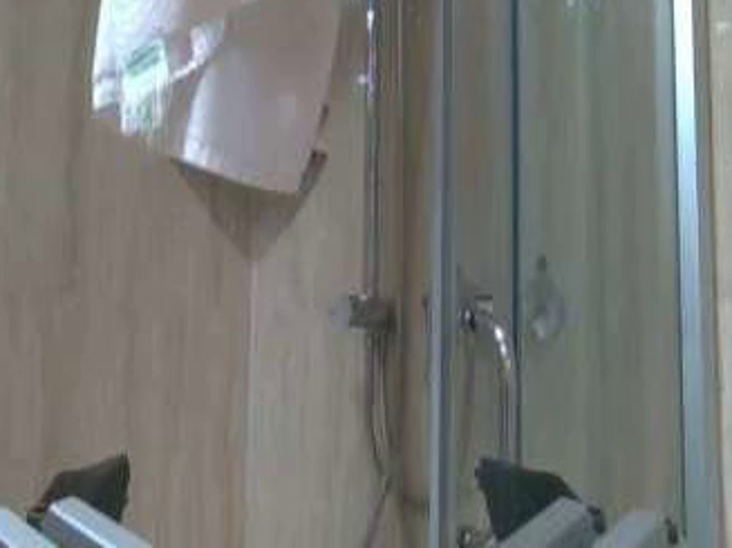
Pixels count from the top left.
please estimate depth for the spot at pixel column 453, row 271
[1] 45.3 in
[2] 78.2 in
[1]
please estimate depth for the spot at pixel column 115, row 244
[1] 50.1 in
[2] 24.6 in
[1]
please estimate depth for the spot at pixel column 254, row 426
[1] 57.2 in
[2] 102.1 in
[1]
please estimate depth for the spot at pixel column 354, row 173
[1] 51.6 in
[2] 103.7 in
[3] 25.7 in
[1]
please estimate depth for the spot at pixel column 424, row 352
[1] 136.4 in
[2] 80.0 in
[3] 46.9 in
[3]
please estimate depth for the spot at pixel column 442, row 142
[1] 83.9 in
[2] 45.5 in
[2]
